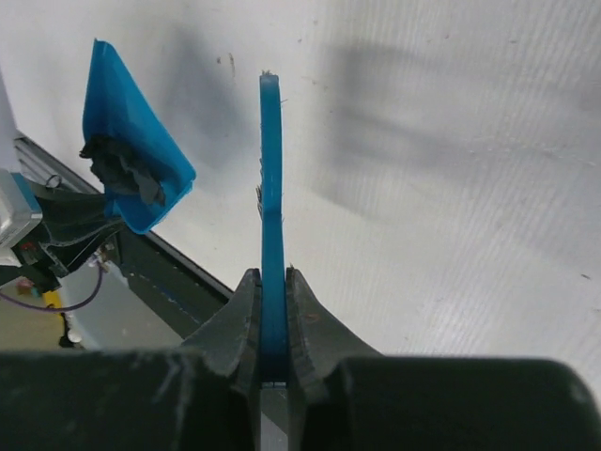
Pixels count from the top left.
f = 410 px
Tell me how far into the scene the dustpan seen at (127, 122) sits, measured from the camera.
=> Approx. 30.4 centimeters.
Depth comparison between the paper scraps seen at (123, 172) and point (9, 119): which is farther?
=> Point (9, 119).
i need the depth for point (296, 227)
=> Approx. 33.5 centimeters.
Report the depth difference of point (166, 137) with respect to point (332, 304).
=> Approx. -6.6 centimeters.
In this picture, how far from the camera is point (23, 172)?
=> Approx. 81.4 centimeters.
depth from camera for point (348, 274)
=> Approx. 31.4 centimeters.
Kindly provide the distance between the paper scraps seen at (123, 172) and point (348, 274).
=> Approx. 20.2 centimeters.
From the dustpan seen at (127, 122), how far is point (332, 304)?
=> Approx. 21.8 centimeters.
